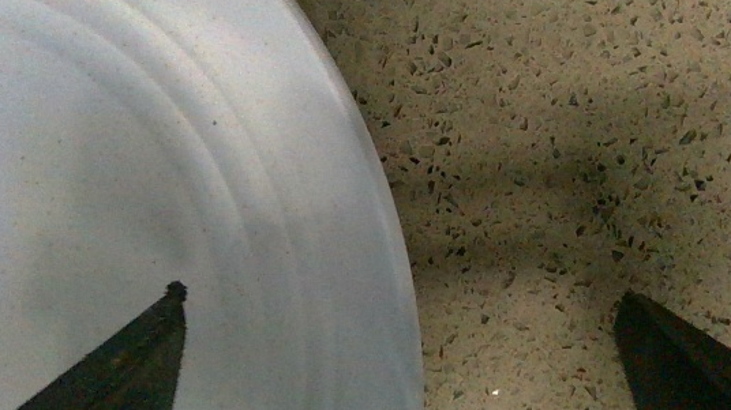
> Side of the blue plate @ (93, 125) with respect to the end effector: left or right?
The blue plate @ (93, 125) lies to the gripper's left.
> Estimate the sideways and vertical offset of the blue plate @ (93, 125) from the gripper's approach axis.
The alignment correction needed for the blue plate @ (93, 125) in the gripper frame is 6.2 centimeters to the left and 2.4 centimeters up.
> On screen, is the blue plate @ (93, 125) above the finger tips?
Yes.
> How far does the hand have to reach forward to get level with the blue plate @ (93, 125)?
The fingertips would draw even with the blue plate @ (93, 125) after a forward move of 2.9 centimeters.
